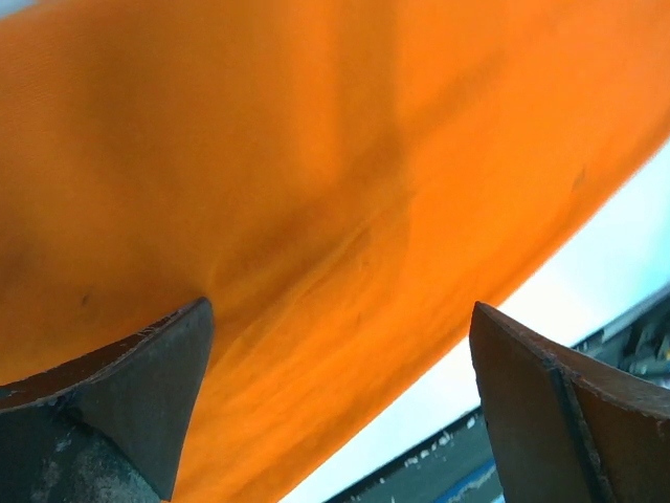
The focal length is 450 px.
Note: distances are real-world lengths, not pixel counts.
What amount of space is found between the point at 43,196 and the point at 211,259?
5.0 centimetres

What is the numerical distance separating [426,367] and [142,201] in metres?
0.17

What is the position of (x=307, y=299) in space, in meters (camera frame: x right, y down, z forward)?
(-0.011, 0.019, 0.177)

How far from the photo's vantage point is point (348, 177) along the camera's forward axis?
0.16 m

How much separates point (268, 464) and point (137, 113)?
15.9 centimetres

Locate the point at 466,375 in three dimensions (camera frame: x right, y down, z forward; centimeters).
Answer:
(8.0, 7.5, 27.3)

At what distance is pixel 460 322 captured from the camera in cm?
24.2

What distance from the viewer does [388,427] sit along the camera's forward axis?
0.25 meters

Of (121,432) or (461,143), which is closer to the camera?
(121,432)

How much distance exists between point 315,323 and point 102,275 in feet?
0.27

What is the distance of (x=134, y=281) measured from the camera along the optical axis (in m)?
0.14

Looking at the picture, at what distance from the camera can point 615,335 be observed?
383 millimetres

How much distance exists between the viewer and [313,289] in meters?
0.18

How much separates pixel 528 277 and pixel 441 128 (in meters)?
0.13

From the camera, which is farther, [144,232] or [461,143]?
[461,143]

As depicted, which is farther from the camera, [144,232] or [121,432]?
[144,232]

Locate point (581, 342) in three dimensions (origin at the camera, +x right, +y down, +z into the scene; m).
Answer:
(0.195, 0.071, 0.350)

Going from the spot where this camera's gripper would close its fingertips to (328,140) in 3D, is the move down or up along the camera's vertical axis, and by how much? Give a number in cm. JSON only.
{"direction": "up", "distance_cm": 5.6}

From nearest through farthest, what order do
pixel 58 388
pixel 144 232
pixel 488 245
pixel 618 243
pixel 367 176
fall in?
1. pixel 58 388
2. pixel 144 232
3. pixel 367 176
4. pixel 488 245
5. pixel 618 243

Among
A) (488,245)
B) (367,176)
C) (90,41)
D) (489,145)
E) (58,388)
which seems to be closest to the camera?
(58,388)

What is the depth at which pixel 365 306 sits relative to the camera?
7.75 inches

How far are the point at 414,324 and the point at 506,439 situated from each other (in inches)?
4.28

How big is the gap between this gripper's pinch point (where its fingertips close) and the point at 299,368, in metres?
0.05

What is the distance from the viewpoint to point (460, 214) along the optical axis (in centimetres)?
20.6

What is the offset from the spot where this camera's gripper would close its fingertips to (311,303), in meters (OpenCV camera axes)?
(-0.010, 0.002, 0.030)

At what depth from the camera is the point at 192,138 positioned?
129mm

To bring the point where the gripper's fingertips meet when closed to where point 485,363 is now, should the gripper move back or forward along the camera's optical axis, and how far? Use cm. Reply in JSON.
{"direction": "back", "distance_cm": 1.9}
